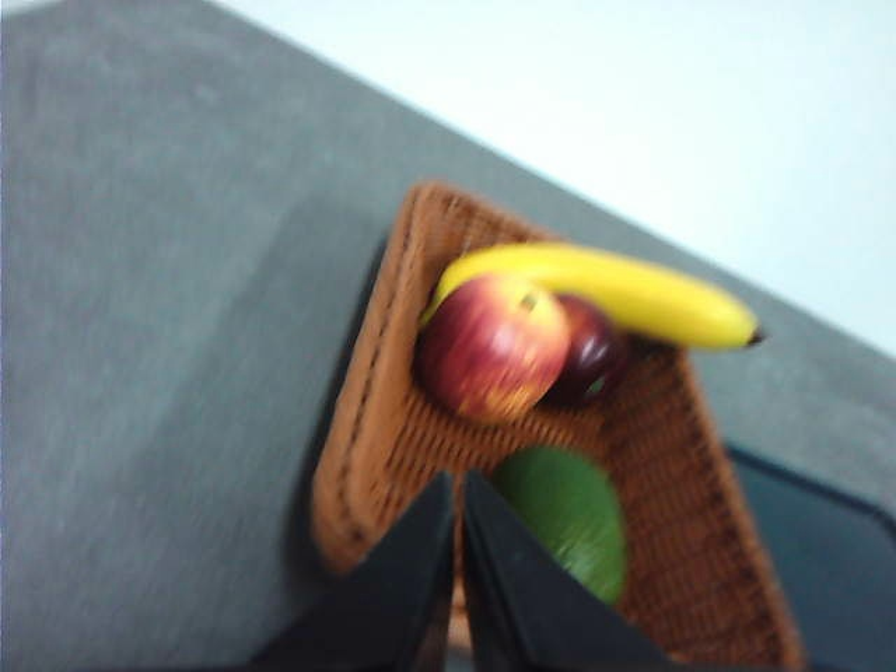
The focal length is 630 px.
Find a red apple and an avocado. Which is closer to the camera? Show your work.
Red apple: pixel (489, 346), depth ≈ 29.4 cm
Avocado: pixel (569, 515), depth ≈ 24.0 cm
Compare the depths: 24.0 < 29.4
Closer: avocado
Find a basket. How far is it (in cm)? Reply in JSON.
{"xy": [371, 405], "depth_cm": 22.9}
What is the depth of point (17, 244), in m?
0.288
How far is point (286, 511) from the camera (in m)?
0.252
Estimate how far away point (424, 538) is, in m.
0.094
